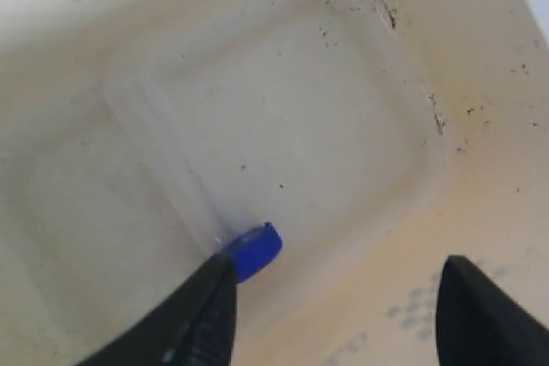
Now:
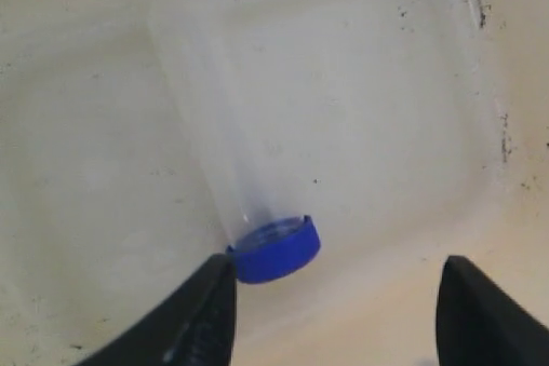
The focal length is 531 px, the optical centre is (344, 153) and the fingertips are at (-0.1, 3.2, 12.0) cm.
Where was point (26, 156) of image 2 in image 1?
[39, 218]
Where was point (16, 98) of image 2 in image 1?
[22, 175]
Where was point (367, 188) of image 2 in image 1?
[326, 183]
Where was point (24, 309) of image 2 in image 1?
[64, 340]
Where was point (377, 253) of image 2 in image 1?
[346, 236]
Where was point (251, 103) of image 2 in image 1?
[211, 137]
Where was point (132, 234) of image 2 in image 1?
[136, 266]
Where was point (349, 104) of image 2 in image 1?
[295, 117]
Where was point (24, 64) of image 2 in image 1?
[21, 147]
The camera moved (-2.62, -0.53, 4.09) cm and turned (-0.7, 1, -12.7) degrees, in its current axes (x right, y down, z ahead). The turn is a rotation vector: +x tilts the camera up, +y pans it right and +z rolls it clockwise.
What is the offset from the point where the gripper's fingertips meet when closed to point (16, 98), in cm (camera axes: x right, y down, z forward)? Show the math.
In image 1: (22, 175)
Lens distortion: small
Corrected for the turn = (22, 175) rotated by (0.7, -1, 12.7) degrees = (13, 96)
Parallax in x = 13 - 16 = -3 px, too small to triangulate
Estimated depth ≈ 18.1 cm
Right of the camera ≈ -11.0 cm
Down from the camera ≈ -1.8 cm
Offset = (right, down, depth) - fingertips = (-11.0, -1.8, 18.1) - (-0.1, 3.2, 12.0) = (-10.9, -5.0, 6.1) cm
Between the fingers? no
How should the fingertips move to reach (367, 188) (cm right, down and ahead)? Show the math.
In image 1: (326, 183)
Lens distortion: small
Corrected for the turn = (326, 183) rotated by (0.7, -1, 12.7) degrees = (311, 171)
Parallax in x = 311 - 367 = -56 px
Pixels from centre = 311 - 344 = -33 px
Depth = (focal length × move right - pixels from centre × move ahead) / parallax = (531 × (-2.62) - (-33) × 4.09) / (-56) = (-1391.22 - (-134.97)) / (-56) = -1256.25 / (-56) = 22.4 cm
Right of the camera = (x - centre x) × depth / focal length = (367 - 344) × 22.4 / 531 = 1.0 cm
Down from the camera = (y - centre y) × depth / focal length = (188 - 153) × 22.4 / 531 = 1.5 cm
Offset = (right, down, depth) - fingertips = (1.0, 1.5, 22.4) - (-0.1, 3.2, 12.0) = (1.1, -1.7, 10.4) cm
Between the fingers? no
